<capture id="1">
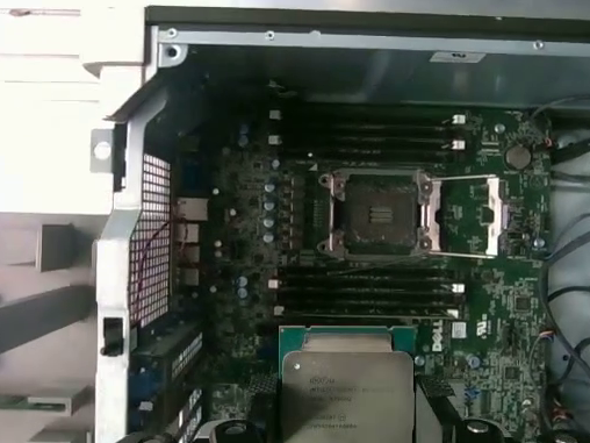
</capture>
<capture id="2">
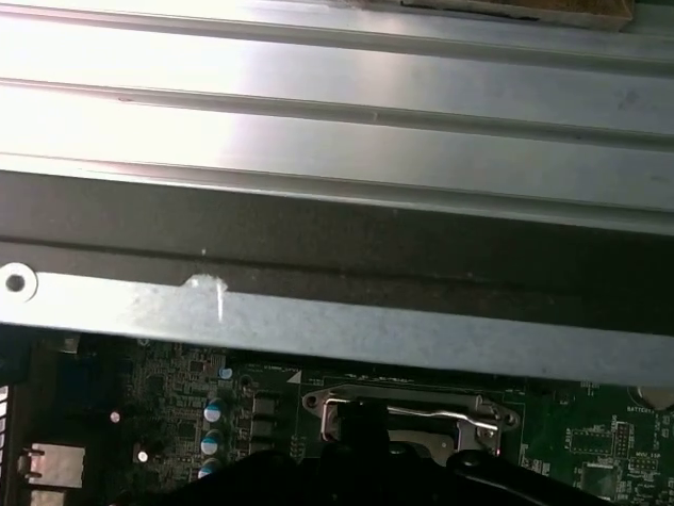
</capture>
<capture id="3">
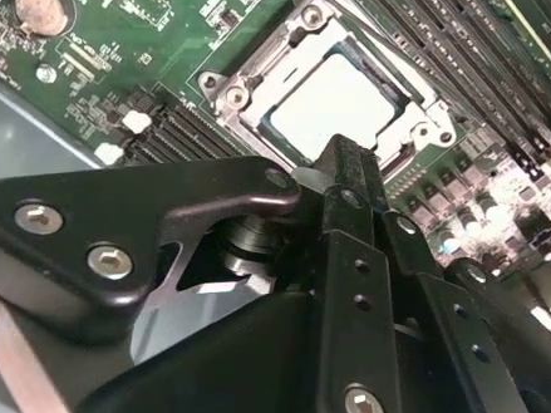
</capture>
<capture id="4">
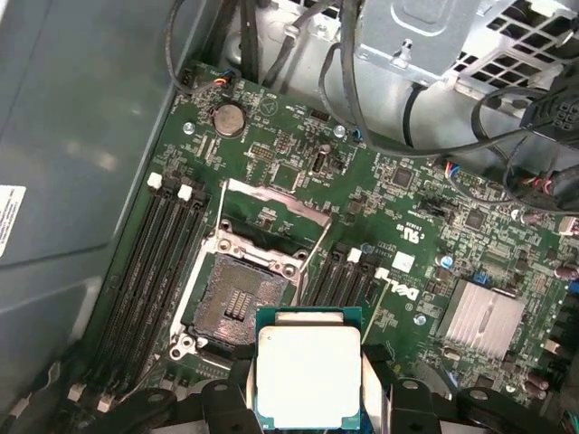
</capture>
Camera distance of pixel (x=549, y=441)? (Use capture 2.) 20.1cm
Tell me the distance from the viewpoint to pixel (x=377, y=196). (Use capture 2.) 22.5cm
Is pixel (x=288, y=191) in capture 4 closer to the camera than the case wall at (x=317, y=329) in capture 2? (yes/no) no
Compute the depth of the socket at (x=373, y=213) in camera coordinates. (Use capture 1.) 37.9cm
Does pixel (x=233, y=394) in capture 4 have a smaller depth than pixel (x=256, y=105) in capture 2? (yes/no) yes
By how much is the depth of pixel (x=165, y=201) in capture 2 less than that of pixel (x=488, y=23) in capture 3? 14.5cm
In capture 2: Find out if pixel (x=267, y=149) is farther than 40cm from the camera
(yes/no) no
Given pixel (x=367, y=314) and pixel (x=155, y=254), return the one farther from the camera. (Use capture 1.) pixel (x=367, y=314)
